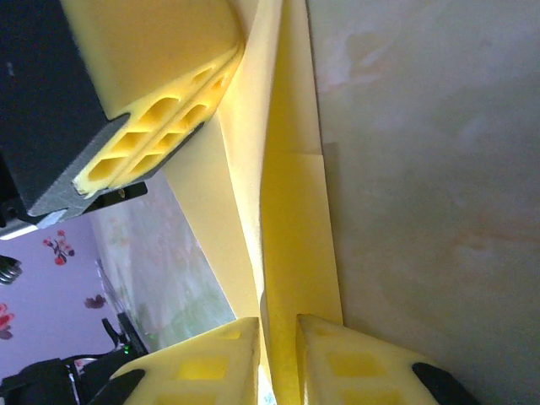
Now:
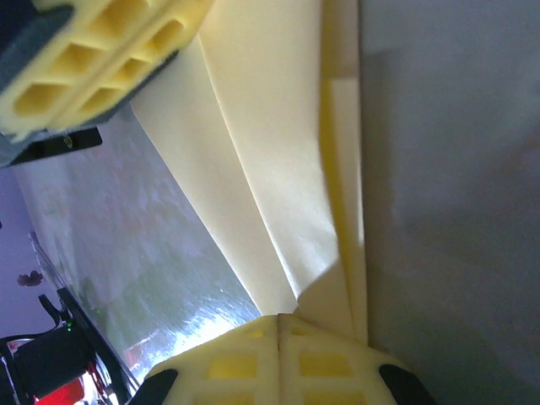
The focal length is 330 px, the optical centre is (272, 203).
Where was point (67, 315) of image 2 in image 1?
[125, 339]
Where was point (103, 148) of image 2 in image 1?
[157, 198]
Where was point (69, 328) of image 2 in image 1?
[126, 351]
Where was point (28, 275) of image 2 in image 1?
[93, 299]
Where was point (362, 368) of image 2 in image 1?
on the gripper
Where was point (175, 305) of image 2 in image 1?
hidden
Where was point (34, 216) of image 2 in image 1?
[100, 246]
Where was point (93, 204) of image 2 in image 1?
[148, 242]
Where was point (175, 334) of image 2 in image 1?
hidden
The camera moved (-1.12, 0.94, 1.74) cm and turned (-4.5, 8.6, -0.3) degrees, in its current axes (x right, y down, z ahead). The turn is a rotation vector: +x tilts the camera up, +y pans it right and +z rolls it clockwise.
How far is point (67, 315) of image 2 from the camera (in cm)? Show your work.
Match in image 1: (125, 339)
Lens distortion: small
With the camera's turn undone = (125, 339) rotated by (4.5, -8.6, 0.3) degrees = (66, 318)
Shift in y = 318 - 315 = 3 px, too small to triangulate
Depth ≈ 42.4 cm
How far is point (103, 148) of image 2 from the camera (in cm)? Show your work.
Match in image 1: (157, 198)
Lens distortion: small
With the camera's turn undone = (157, 198) rotated by (4.5, -8.6, 0.3) degrees = (97, 170)
Shift in y = 170 - 148 = 22 px
Pixels from centre = 170 - 203 = -33 px
Depth = (focal length × move down - pixels from centre × move ahead) / shift = (330 × 0.94 - (-33) × 1.74) / 22 = (310.2 - (-57.42)) / 22 = 367.62 / 22 = 16.7 cm
